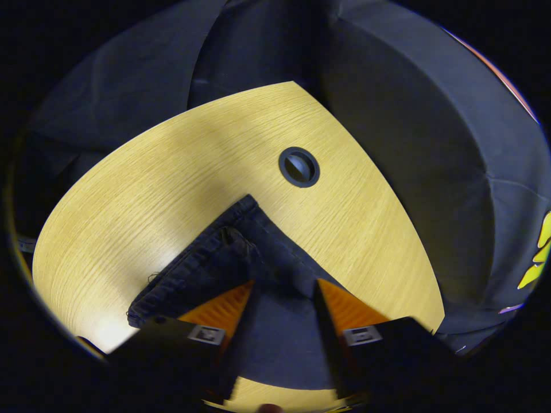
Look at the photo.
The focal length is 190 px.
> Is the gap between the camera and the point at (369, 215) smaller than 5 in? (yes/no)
No.
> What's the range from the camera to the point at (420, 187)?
About 11.9 in.
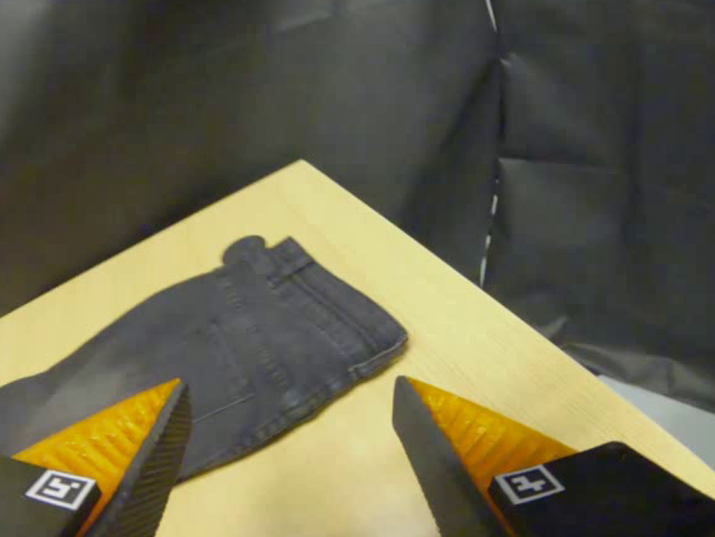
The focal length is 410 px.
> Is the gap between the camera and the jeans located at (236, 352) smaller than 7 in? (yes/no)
No.
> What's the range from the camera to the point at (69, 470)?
About 2.8 in.
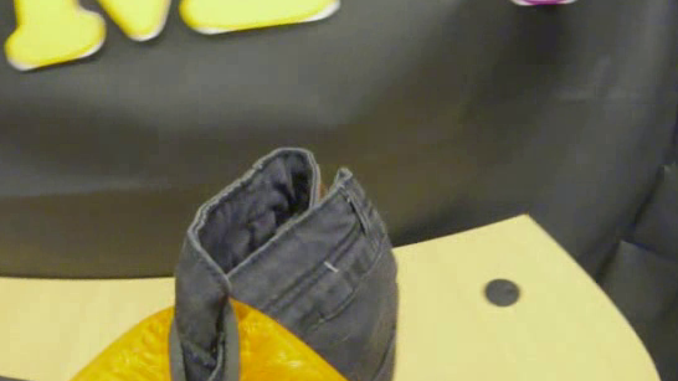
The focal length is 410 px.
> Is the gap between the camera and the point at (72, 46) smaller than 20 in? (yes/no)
Yes.
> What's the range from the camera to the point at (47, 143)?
About 13.7 in.
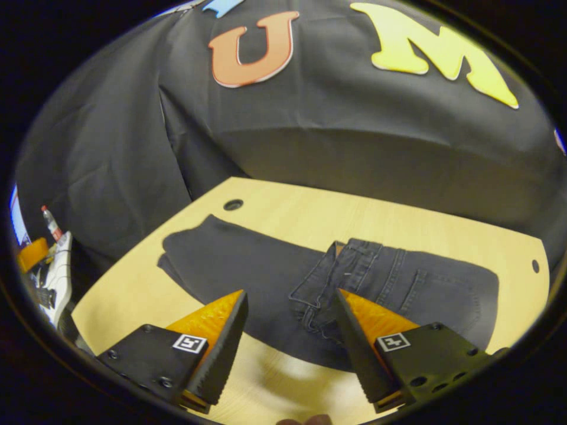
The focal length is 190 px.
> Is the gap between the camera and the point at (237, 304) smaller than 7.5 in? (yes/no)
Yes.
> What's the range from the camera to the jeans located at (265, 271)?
About 10.8 in.
